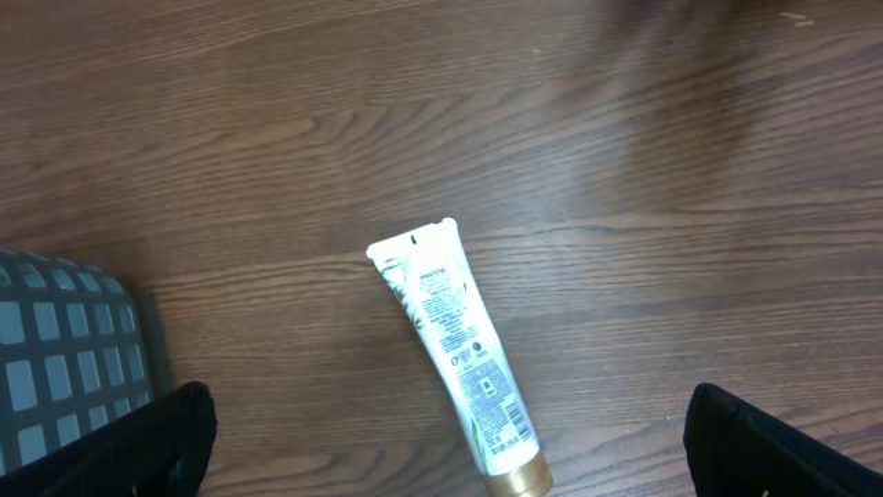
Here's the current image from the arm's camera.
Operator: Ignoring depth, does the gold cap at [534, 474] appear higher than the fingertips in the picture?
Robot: no
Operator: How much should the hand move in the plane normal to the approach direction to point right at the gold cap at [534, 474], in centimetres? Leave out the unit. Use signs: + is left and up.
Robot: (-6.4, -20.7)
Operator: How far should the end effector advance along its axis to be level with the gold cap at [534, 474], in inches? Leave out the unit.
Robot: 5.6
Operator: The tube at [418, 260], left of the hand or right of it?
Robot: left
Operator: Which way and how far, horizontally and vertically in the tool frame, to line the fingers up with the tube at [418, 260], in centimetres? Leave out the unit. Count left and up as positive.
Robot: (2.0, -8.7)
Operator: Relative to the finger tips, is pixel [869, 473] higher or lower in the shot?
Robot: lower
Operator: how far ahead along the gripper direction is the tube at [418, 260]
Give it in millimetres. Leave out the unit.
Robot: 236
